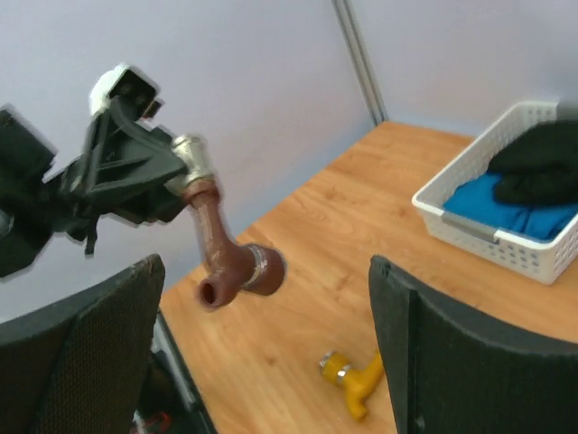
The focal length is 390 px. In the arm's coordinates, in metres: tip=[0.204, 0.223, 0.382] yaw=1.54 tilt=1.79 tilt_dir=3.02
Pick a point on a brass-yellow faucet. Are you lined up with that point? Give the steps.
Brass-yellow faucet: at (358, 382)
Going straight down, the gripper lands: below the picture
Offset right in the picture ≈ -0.046 m
Offset up in the picture ≈ 0.157 m
Picture right, in the arm's axes = (cos(yaw), sin(yaw)) = (cos(1.54), sin(1.54)) = (0.031, 1.000)
Picture up, in the arm's axes = (-sin(yaw), cos(yaw)) = (-1.000, 0.031)
Move = offset right * picture right + offset up * picture up = -0.046 * (0.031, 1.000) + 0.157 * (-1.000, 0.031) = (-0.158, -0.041) m
New position = tip + move = (0.204, 0.223) + (-0.158, -0.041) = (0.046, 0.182) m
Length of the move = sqrt((-0.158)^2 + (-0.041)^2) = 0.163 m
Lined up (within 0.02 m)? 0.163 >= 0.02, so no
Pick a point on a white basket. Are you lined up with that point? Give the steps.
White basket: at (540, 259)
Going straight down, the gripper lands: below the picture
Offset right in the picture ≈ 0.203 m
Offset up in the picture ≈ 0.233 m
Picture right, in the arm's axes = (cos(yaw), sin(yaw)) = (cos(1.54), sin(1.54)) = (0.031, 1.000)
Picture up, in the arm's axes = (-sin(yaw), cos(yaw)) = (-1.000, 0.031)
Move = offset right * picture right + offset up * picture up = 0.203 * (0.031, 1.000) + 0.233 * (-1.000, 0.031) = (-0.227, 0.210) m
New position = tip + move = (0.204, 0.223) + (-0.227, 0.210) = (-0.023, 0.433) m
Length of the move = sqrt((-0.227)^2 + 0.210^2) = 0.309 m
Lined up (within 0.02 m)? 0.309 >= 0.02, so no
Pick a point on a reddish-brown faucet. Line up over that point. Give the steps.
Reddish-brown faucet: at (247, 267)
Going straight down, the gripper lands: below the picture
Offset right in the picture ≈ -0.051 m
Offset up in the picture ≈ 0.087 m
Picture right, in the arm's axes = (cos(yaw), sin(yaw)) = (cos(1.54), sin(1.54)) = (0.031, 1.000)
Picture up, in the arm's axes = (-sin(yaw), cos(yaw)) = (-1.000, 0.031)
Move = offset right * picture right + offset up * picture up = -0.051 * (0.031, 1.000) + 0.087 * (-1.000, 0.031) = (-0.089, -0.048) m
New position = tip + move = (0.204, 0.223) + (-0.089, -0.048) = (0.115, 0.175) m
Length of the move = sqrt((-0.089)^2 + (-0.048)^2) = 0.101 m
Lined up before moving (within 0.02 m)? 0.101 >= 0.02, so no
